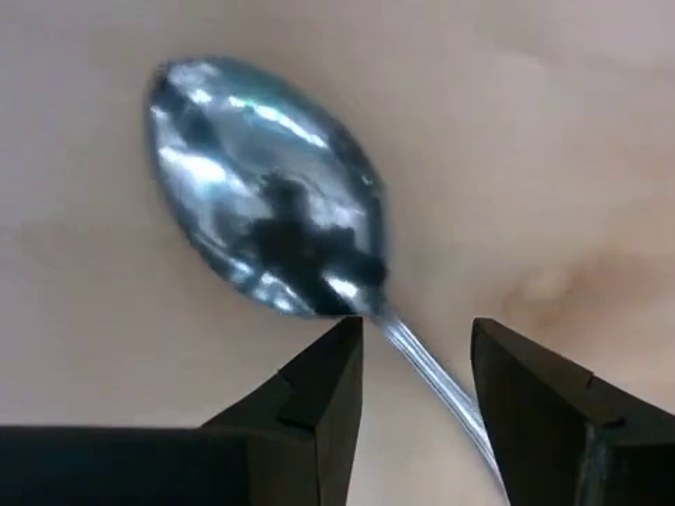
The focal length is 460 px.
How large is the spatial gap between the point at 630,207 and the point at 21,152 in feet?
0.509

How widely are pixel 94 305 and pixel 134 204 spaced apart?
0.027m

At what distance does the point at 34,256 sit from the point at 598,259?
149 mm

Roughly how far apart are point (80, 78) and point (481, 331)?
0.310 feet

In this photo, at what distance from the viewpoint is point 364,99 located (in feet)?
0.336

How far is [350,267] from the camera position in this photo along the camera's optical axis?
109mm

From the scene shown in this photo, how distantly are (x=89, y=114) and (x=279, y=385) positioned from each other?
0.068m

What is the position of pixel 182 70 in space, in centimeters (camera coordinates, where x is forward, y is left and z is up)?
(9.4, 3.1, 3.7)

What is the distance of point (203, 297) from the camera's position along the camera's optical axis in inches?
4.44

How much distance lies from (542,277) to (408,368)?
48 millimetres

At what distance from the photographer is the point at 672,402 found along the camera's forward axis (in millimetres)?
161

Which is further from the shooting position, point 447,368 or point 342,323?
point 447,368

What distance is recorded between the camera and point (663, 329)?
0.150 meters

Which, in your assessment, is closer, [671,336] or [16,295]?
[16,295]

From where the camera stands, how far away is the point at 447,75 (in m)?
0.104

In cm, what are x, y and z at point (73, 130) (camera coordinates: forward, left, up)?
(9.4, 5.3, 2.5)

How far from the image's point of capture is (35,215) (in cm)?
9.9

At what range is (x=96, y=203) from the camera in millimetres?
100

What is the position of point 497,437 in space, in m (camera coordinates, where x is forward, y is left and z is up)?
(0.084, -0.030, -0.035)

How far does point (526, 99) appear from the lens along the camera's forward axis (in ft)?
0.360
